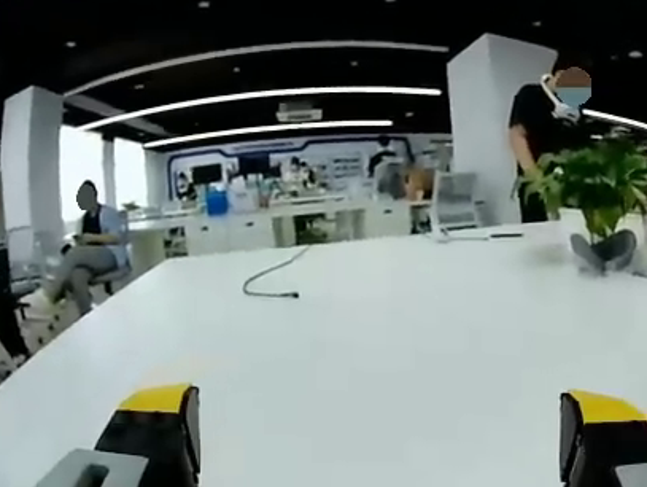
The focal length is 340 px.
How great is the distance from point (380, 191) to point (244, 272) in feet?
8.54

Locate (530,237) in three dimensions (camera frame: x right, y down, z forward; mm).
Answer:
(671, -11, 950)

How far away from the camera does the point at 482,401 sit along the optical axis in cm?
27.6

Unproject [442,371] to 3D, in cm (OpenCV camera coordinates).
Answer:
(13.0, 14.8, 34.4)

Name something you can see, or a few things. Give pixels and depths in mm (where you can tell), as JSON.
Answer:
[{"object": "potted plant", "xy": [606, 183], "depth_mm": 533}, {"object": "loose cable", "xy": [245, 287]}, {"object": "table", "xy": [383, 341], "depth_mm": 442}]

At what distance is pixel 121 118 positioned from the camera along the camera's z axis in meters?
4.00

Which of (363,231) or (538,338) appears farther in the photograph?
(363,231)

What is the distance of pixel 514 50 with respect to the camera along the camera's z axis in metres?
2.48

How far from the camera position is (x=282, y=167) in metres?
4.65

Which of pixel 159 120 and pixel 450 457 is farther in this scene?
pixel 159 120

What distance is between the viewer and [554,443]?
0.19m

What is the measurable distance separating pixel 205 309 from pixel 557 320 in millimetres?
606

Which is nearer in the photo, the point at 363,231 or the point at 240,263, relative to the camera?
the point at 240,263

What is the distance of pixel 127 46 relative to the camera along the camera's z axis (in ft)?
7.85

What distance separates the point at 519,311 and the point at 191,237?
8.438ft

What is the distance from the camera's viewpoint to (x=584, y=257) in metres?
0.55

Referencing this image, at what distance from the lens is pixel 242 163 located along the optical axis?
4.75m

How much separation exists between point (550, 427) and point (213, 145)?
5280mm
